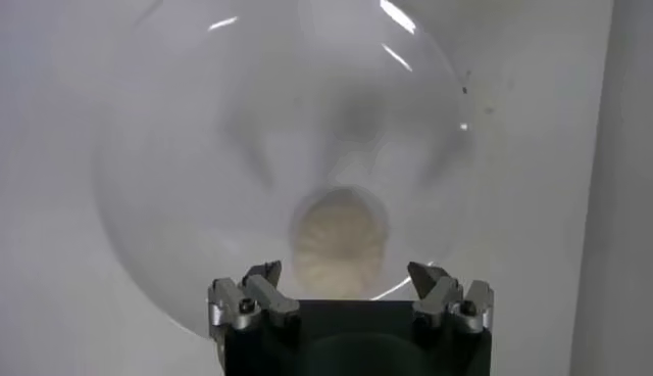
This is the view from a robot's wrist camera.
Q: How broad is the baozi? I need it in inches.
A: 3.5 inches
